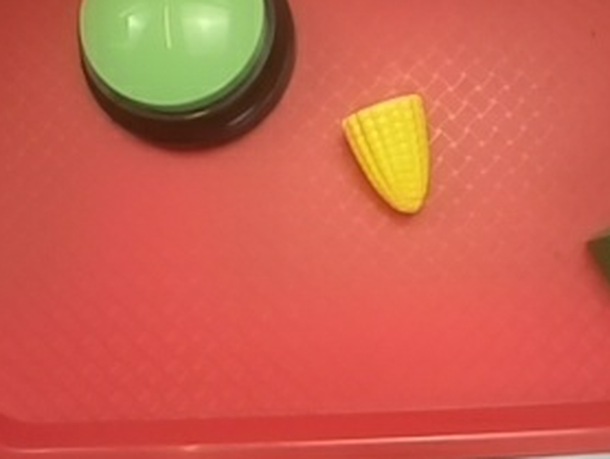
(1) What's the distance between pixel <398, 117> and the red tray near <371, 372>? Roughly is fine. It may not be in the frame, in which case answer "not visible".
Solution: around 100 mm
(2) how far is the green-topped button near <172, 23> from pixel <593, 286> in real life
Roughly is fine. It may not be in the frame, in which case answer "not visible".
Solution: around 190 mm
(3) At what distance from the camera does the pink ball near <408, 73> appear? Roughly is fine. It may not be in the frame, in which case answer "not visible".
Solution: not visible
